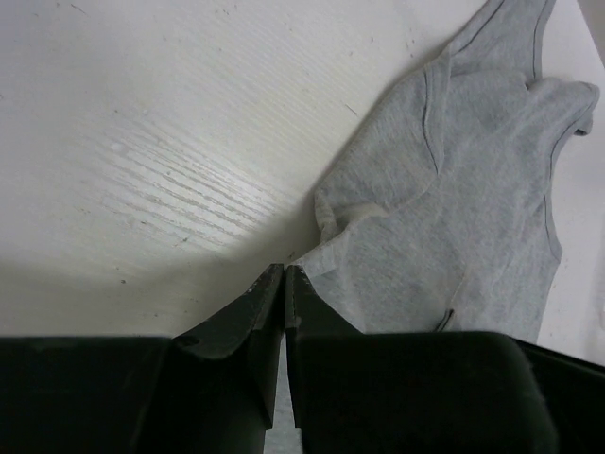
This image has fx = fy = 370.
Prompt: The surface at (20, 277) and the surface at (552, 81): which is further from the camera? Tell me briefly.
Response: The surface at (552, 81), I'd say.

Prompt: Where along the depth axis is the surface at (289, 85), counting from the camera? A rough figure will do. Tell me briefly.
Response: It's 7 inches away.

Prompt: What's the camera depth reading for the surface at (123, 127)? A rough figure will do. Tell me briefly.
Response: That's 5 inches.

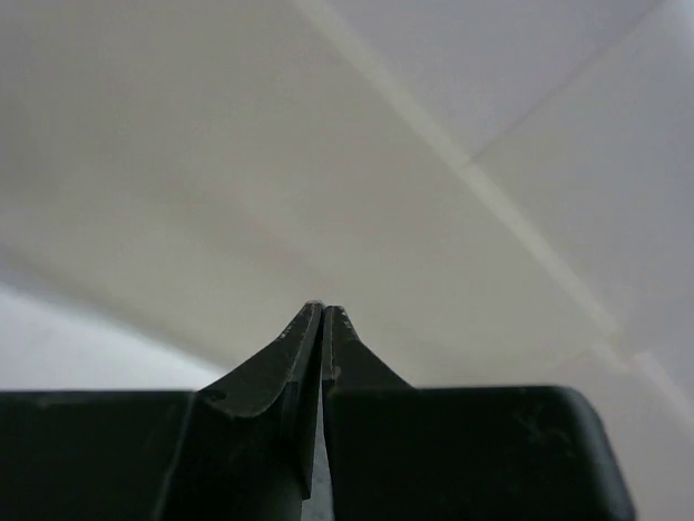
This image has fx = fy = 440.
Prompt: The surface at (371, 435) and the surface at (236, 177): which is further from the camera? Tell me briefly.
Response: The surface at (236, 177), I'd say.

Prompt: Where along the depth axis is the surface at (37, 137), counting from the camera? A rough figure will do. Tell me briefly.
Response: It's 19 inches away.

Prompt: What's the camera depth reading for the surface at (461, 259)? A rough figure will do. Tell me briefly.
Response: That's 26 inches.

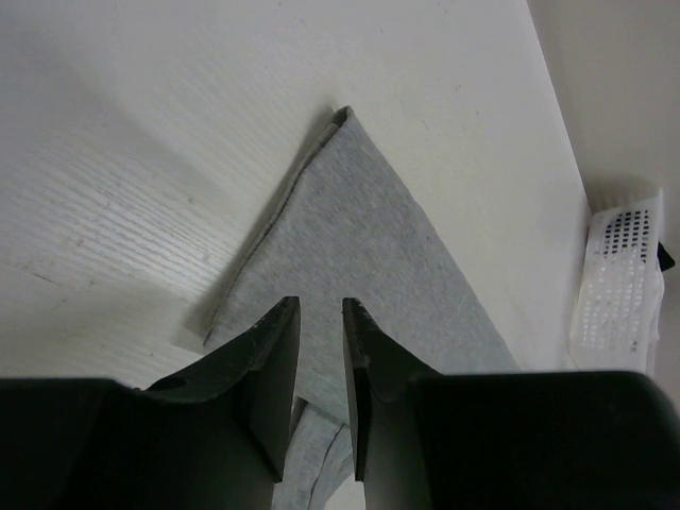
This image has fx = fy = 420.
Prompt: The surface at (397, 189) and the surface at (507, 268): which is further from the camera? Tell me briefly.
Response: The surface at (507, 268), I'd say.

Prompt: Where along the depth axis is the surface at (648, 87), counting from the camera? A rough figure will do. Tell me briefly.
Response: It's 21 inches away.

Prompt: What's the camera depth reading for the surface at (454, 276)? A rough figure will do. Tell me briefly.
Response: That's 14 inches.

